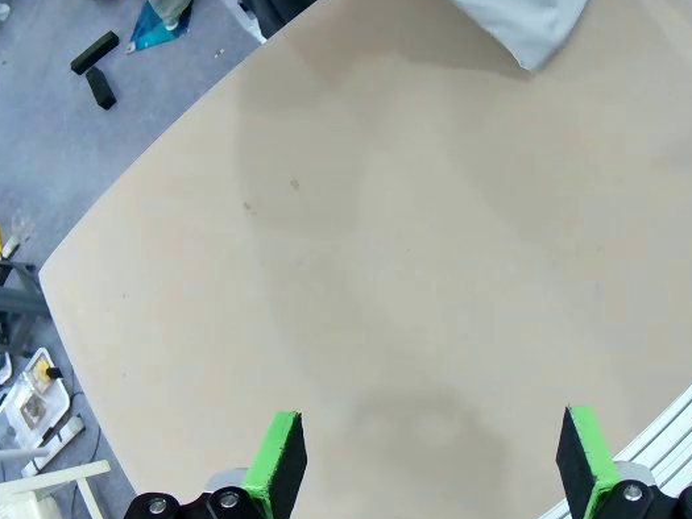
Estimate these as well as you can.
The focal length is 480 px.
Input: how far is point 199,304 from point 376,216 in real life
Output: 21.1cm
Input: depth of point 355,169
Output: 47.3cm
Input: Where along the depth axis is point 527,99, counting from the camera?
Output: 43.5cm
